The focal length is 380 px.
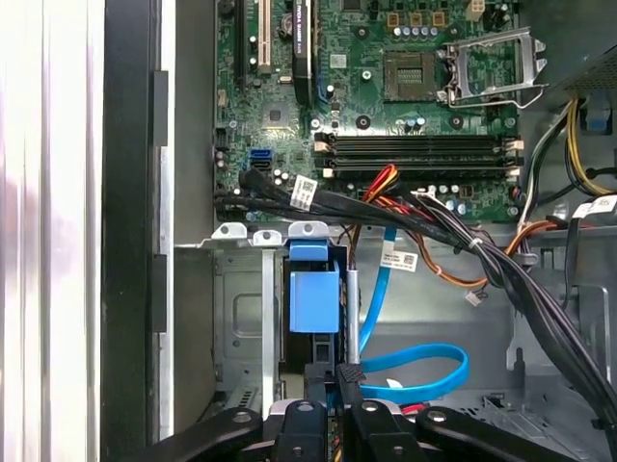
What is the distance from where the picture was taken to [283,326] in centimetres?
16.9

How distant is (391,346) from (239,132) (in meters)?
0.22

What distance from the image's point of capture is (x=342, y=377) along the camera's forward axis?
0.15 meters

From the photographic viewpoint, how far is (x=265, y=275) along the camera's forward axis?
16.8cm

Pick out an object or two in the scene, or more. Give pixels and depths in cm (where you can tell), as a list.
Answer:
- black cables [406,214]
- disk [315,298]: 16.4 cm

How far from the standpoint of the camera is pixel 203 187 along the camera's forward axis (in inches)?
10.56

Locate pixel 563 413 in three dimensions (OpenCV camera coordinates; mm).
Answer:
(176, 122, 259)

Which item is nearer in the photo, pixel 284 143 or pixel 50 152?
pixel 284 143

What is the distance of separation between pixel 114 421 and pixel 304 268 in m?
0.10

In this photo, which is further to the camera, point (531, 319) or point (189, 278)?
point (189, 278)

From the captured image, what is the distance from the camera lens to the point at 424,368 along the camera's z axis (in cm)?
31.6

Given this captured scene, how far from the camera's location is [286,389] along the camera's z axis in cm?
16.8

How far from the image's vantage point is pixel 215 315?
0.32 metres

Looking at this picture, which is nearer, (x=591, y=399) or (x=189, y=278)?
(x=591, y=399)

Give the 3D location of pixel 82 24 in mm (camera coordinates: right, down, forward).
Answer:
(-196, -185, 332)

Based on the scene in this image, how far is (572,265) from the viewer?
0.754 ft

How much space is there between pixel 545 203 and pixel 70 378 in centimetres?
42.3

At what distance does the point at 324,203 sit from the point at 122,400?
5.71 inches
